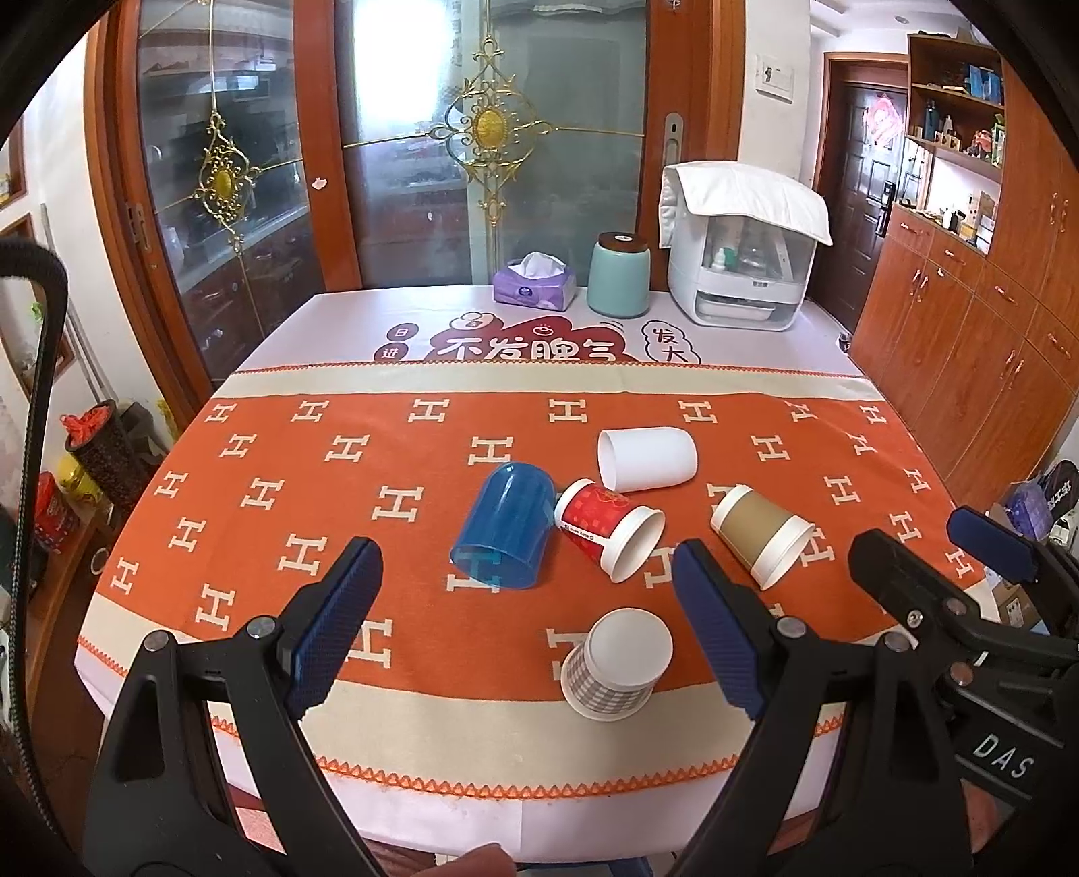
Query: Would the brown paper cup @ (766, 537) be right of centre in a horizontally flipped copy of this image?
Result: No.
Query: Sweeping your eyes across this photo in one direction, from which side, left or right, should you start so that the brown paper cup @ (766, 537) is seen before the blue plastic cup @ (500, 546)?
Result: Right.
